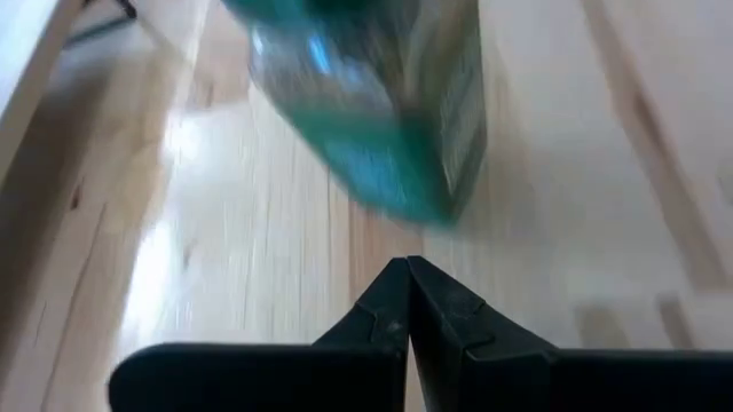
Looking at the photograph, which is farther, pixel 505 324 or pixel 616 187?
pixel 616 187

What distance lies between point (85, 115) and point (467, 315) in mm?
295

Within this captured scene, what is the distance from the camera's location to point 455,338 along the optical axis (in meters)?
0.061

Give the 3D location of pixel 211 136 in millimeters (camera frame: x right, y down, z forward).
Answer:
(-86, -40, 202)

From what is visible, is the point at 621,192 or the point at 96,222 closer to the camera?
the point at 621,192

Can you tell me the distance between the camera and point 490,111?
15.3 cm

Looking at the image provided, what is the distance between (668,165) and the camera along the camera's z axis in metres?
0.123

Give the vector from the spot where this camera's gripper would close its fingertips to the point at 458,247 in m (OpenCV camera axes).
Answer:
(0.022, -0.005, 0.025)

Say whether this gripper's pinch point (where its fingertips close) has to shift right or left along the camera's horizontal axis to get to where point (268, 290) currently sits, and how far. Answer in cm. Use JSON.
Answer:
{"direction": "left", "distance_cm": 5.1}

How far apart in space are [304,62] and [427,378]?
0.073m

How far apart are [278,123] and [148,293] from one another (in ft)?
0.336

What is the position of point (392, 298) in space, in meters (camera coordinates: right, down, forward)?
(0.005, 0.018, 0.077)

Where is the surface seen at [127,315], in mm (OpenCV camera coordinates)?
(-111, 49, 170)

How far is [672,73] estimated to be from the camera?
5.31 inches

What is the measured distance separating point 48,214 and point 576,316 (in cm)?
27.9

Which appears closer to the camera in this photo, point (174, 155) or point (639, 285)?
point (639, 285)

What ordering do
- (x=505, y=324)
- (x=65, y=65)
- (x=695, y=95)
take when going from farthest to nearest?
1. (x=65, y=65)
2. (x=695, y=95)
3. (x=505, y=324)

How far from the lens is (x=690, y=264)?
0.110 meters

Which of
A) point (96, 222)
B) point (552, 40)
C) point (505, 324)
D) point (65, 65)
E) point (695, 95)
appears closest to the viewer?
point (505, 324)

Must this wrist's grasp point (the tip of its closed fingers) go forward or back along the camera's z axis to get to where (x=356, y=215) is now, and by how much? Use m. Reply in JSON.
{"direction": "forward", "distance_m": 0.043}

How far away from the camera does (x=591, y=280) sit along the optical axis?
0.116m

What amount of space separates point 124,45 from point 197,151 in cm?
15.0

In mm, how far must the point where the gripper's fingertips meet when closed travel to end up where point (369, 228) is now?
42

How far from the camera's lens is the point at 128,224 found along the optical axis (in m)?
0.194

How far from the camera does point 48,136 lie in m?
0.257

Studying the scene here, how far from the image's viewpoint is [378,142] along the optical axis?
0.284 feet

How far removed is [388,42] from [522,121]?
0.094 m
